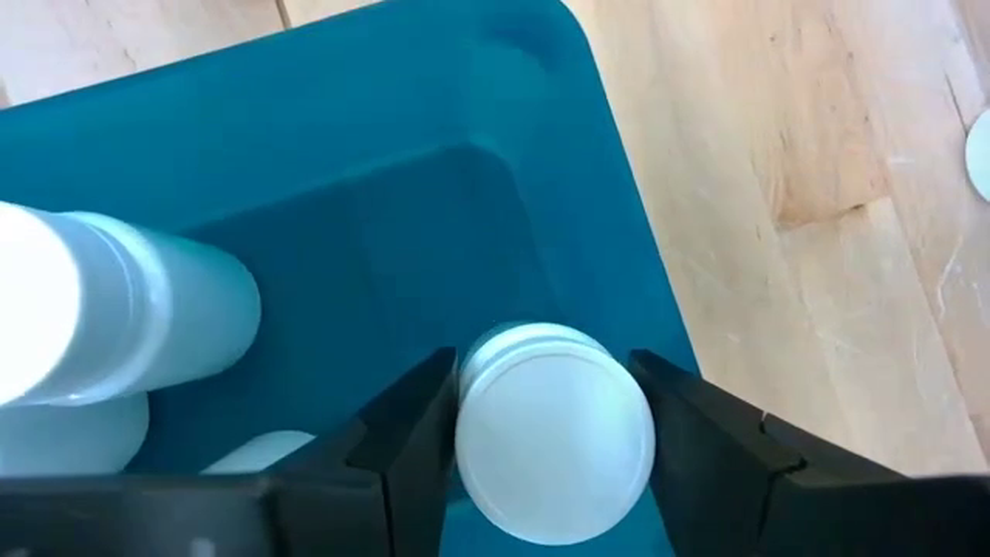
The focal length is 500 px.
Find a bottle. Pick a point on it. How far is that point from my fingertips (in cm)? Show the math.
Where the fingertips would meet: pixel (545, 370), depth ≈ 11.0 cm
Bottle: pixel (132, 302), depth ≈ 9.4 cm
Ahead = object depth − fingertip depth = 9.4 − 11.0 = -1.6 cm
Right of the fingertips ≈ -8.0 cm
Down from the fingertips ≈ -1.5 cm
Distance = √(ahead² + right² + down²) = √((-1.6)² + (-8.0)² + (-1.5)²) = 8.3 cm
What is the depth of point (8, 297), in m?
0.085
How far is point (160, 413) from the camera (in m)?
0.154
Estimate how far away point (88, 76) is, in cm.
15.8
